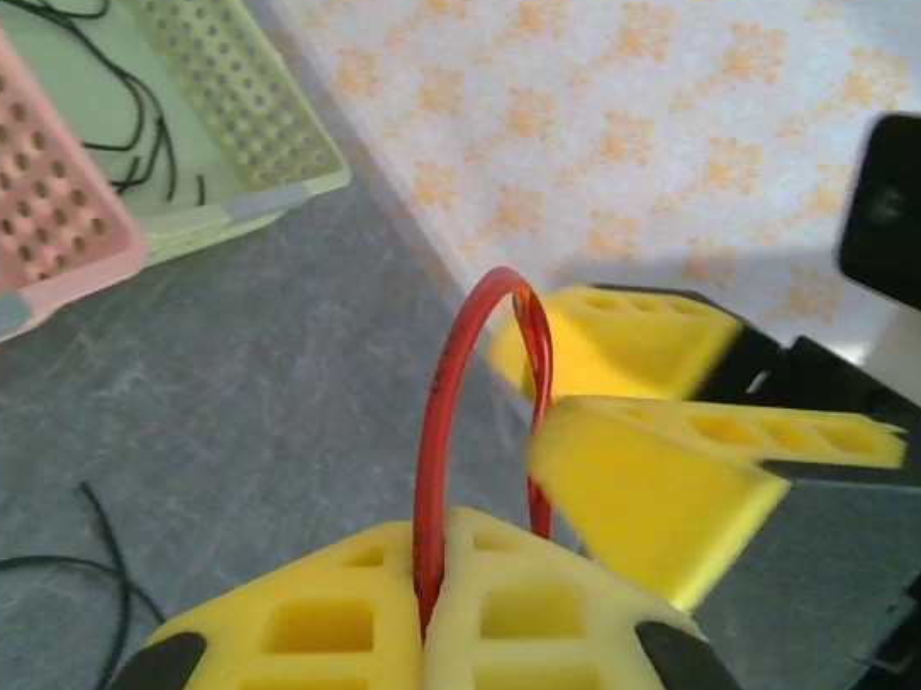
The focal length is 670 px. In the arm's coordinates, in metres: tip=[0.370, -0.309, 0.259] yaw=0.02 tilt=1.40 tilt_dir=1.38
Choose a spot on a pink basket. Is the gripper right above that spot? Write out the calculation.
Pink basket: pixel (14, 228)
Going straight down, the gripper lands: below the picture
Offset right in the picture ≈ -0.062 m
Offset up in the picture ≈ 0.204 m
Picture right, in the arm's axes = (cos(yaw), sin(yaw)) = (cos(0.02), sin(0.02)) = (1.000, 0.020)
Picture up, in the arm's axes = (-sin(yaw), cos(yaw)) = (-0.020, 1.000)
Move = offset right * picture right + offset up * picture up = -0.062 * (1.000, 0.020) + 0.204 * (-0.020, 1.000) = (-0.066, 0.203) m
Target = tip + move = (0.370, -0.309) + (-0.066, 0.203) = (0.304, -0.106) m
Distance to move = sqrt((-0.066)^2 + 0.203^2) = 0.213 m
Lined up (within 0.02 m)? 0.213 >= 0.02, so no
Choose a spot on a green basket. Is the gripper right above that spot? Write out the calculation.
Green basket: pixel (258, 148)
Going straight down, the gripper lands: below the picture
Offset right in the picture ≈ 0.027 m
Offset up in the picture ≈ 0.390 m
Picture right, in the arm's axes = (cos(yaw), sin(yaw)) = (cos(0.02), sin(0.02)) = (1.000, 0.020)
Picture up, in the arm's axes = (-sin(yaw), cos(yaw)) = (-0.020, 1.000)
Move = offset right * picture right + offset up * picture up = 0.027 * (1.000, 0.020) + 0.390 * (-0.020, 1.000) = (0.019, 0.391) m
Target = tip + move = (0.370, -0.309) + (0.019, 0.391) = (0.389, 0.082) m
Distance to move = sqrt(0.019^2 + 0.391^2) = 0.391 m
Lined up (within 0.02 m)? 0.391 >= 0.02, so no
